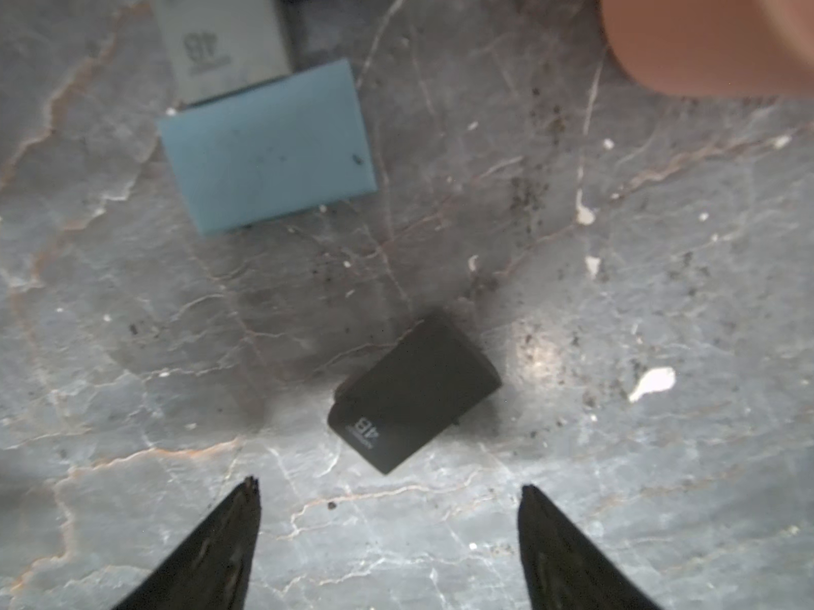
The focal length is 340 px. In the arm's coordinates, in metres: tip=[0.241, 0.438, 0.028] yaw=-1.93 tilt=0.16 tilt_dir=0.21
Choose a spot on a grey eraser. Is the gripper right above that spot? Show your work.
Grey eraser: at (223, 42)
Spot straight below the gripper: (398, 472)
Gap right in the picture ≈ -0.037 m
Gap up in the picture ≈ 0.105 m
Picture right, in the arm's axes = (cos(yaw), sin(yaw)) = (cos(-1.93), sin(-1.93)) = (-0.352, -0.936)
Picture up, in the arm's axes = (-sin(yaw), cos(yaw)) = (0.936, -0.352)
Move = gap right × picture right + gap up × picture up = -0.037 × (-0.352, -0.936) + 0.105 × (0.936, -0.352) = (0.111, -0.002) m
New position = tip + move = (0.241, 0.438) + (0.111, -0.002) = (0.352, 0.436) m
Distance to move = √(0.111² + (-0.002)²) = 0.111 m
Lined up (within 0.02 m)? 0.111 ≥ 0.02, so no
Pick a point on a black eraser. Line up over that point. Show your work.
Black eraser: at (413, 402)
Spot straight below the gripper: (398, 472)
Gap right in the picture ≈ 0.004 m
Gap up in the picture ≈ 0.024 m
Picture right, in the arm's axes = (cos(yaw), sin(yaw)) = (cos(-1.93), sin(-1.93)) = (-0.352, -0.936)
Picture up, in the arm's axes = (-sin(yaw), cos(yaw)) = (0.936, -0.352)
Move = gap right × picture right + gap up × picture up = 0.004 × (-0.352, -0.936) + 0.024 × (0.936, -0.352) = (0.021, -0.012) m
New position = tip + move = (0.241, 0.438) + (0.021, -0.012) = (0.262, 0.426) m
Distance to move = √(0.021² + (-0.012)²) = 0.024 m
Lined up before the move (within 0.02 m)? 0.024 ≥ 0.02, so no
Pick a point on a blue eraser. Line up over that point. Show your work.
Blue eraser: at (268, 148)
Spot straight below the gripper: (398, 472)
Gap right in the picture ≈ -0.030 m
Gap up in the picture ≈ 0.085 m
Picture right, in the arm's axes = (cos(yaw), sin(yaw)) = (cos(-1.93), sin(-1.93)) = (-0.352, -0.936)
Picture up, in the arm's axes = (-sin(yaw), cos(yaw)) = (0.936, -0.352)
Move = gap right × picture right + gap up × picture up = -0.030 × (-0.352, -0.936) + 0.085 × (0.936, -0.352) = (0.090, -0.002) m
New position = tip + move = (0.241, 0.438) + (0.090, -0.002) = (0.331, 0.436) m
Distance to move = √(0.090² + (-0.002)²) = 0.090 m
Lined up before the move (within 0.02 m)? 0.090 ≥ 0.02, so no
